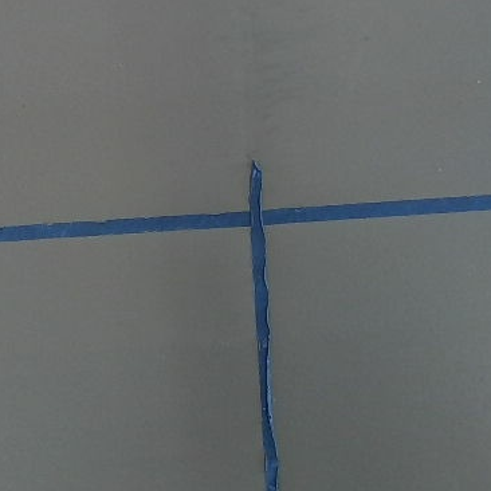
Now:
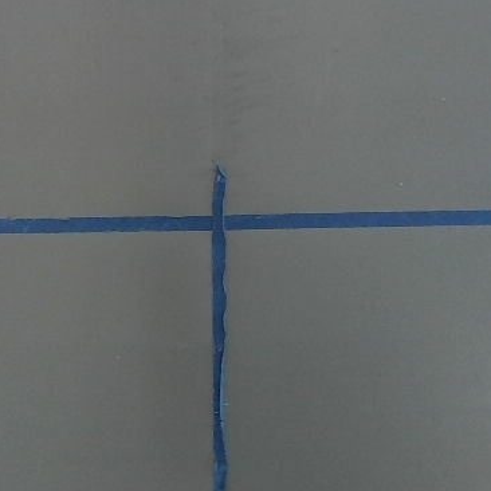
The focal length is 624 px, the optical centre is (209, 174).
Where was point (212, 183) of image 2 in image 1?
[248, 178]
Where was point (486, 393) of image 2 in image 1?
out of view
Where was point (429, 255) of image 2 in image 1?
[472, 240]
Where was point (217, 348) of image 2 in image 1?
[262, 344]
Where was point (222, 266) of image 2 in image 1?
[262, 261]
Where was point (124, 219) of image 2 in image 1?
[161, 219]
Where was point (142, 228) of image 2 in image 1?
[180, 227]
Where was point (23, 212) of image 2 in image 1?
[60, 217]
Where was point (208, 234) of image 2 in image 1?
[247, 229]
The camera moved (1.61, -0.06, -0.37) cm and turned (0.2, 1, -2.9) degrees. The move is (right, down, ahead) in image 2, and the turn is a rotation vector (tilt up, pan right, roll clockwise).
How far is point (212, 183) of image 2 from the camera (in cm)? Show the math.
Match in image 1: (248, 178)
Lens distortion: small
With the camera's turn undone = (248, 178) rotated by (-0.2, -1, 2.9) degrees = (237, 182)
Parallax in x = 237 - 212 = 25 px
Pixels from centre = 237 - 209 = 28 px
Depth = (focal length · move right - pixels from centre · move ahead) / parallax = (624 · 1.61 - 28 · (-0.37)) / 25 = (1004.64 - (-10.36)) / 25 = 1015 / 25 = 40.6 cm
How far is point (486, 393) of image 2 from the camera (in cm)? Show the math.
Match in image 1: out of view, so can't triangulate
Depth by eye ≈ 41.7 cm
